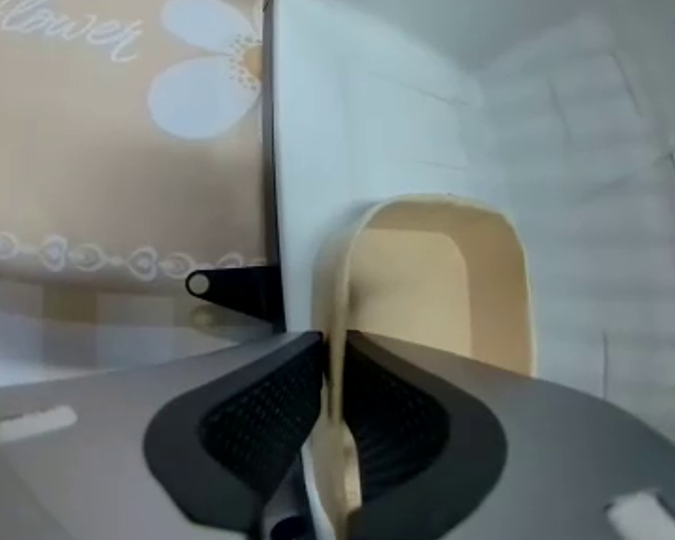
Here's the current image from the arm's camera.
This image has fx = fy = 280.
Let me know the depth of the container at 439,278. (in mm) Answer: about 160 millimeters
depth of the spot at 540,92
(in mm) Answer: about 183 millimeters
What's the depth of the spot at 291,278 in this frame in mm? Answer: about 142 millimeters
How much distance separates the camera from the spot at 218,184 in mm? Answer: about 165 millimeters
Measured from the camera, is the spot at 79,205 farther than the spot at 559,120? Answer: no
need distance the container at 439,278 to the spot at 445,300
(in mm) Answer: about 14 millimeters
